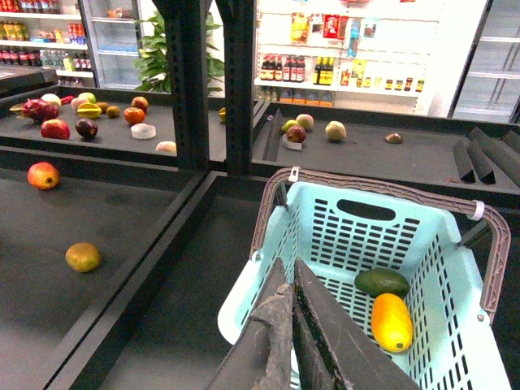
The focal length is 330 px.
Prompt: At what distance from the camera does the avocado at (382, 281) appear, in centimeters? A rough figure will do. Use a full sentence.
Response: The distance from the camera to the avocado at (382, 281) is 60 centimeters.

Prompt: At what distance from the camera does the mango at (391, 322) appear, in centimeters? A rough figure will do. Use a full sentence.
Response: The distance from the camera to the mango at (391, 322) is 52 centimeters.

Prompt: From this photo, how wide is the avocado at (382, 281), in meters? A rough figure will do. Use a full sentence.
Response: A gripper closing on the avocado at (382, 281) needs an opening of about 0.05 meters.

